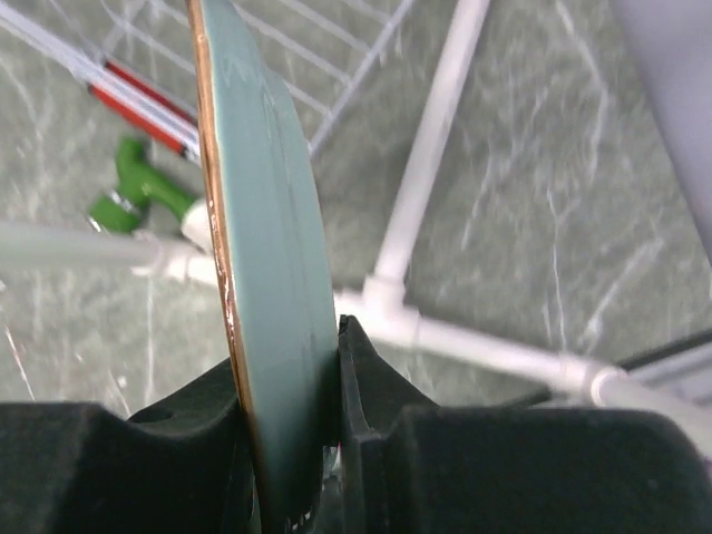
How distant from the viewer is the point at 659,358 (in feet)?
1.39

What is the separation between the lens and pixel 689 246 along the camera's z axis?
1.389ft

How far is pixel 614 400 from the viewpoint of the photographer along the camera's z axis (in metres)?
0.36

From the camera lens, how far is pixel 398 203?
15.81 inches

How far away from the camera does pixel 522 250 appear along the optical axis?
422 mm

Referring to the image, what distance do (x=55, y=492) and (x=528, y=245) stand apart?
0.43 metres

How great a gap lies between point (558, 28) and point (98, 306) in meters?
0.47

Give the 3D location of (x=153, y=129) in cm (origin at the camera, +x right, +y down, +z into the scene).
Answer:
(-17.4, -11.7, 40.2)

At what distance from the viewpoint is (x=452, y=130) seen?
16.52 inches

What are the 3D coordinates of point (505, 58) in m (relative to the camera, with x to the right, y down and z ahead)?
(0.128, -0.179, 0.420)

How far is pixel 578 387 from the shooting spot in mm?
393

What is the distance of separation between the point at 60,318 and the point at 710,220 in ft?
1.88

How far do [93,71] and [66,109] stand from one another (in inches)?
1.70

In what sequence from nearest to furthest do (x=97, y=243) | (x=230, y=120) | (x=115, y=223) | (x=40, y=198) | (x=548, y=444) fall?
(x=548, y=444) < (x=230, y=120) < (x=97, y=243) < (x=115, y=223) < (x=40, y=198)

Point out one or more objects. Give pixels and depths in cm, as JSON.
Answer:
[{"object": "plate", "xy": [266, 200], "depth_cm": 8.9}]

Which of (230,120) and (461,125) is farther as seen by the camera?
(461,125)

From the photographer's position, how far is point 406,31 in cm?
41.7

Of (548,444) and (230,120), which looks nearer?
(548,444)
